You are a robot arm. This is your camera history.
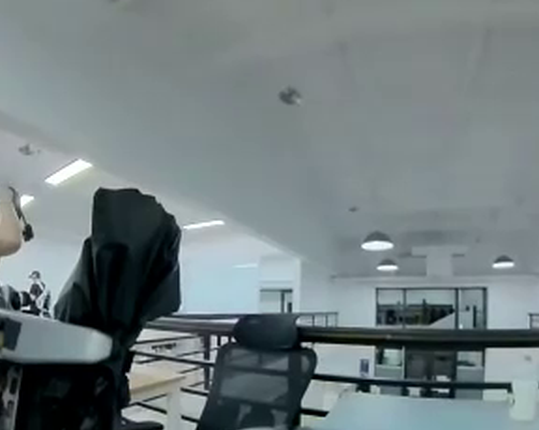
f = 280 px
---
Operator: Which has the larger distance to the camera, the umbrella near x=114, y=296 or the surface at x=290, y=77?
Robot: The surface at x=290, y=77
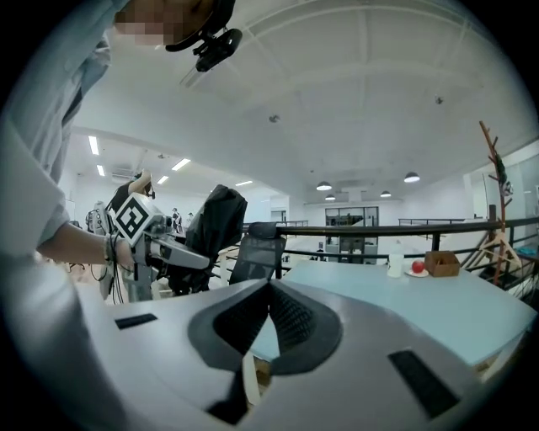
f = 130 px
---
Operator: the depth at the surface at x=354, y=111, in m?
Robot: About 2.19 metres
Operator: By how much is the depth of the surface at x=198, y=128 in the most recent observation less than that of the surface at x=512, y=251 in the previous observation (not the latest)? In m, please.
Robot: 3.77 metres
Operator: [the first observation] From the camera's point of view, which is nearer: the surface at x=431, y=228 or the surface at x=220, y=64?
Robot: The surface at x=220, y=64
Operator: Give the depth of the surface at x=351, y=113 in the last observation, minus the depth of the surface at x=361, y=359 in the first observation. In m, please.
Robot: -4.70 metres
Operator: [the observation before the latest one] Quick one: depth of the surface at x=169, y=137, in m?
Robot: About 2.70 metres
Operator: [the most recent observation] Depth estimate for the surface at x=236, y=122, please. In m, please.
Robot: About 2.45 metres
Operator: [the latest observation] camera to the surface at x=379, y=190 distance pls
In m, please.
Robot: About 5.45 metres
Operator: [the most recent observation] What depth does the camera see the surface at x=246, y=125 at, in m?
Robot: About 2.69 metres
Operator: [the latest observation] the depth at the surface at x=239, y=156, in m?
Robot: About 2.78 metres
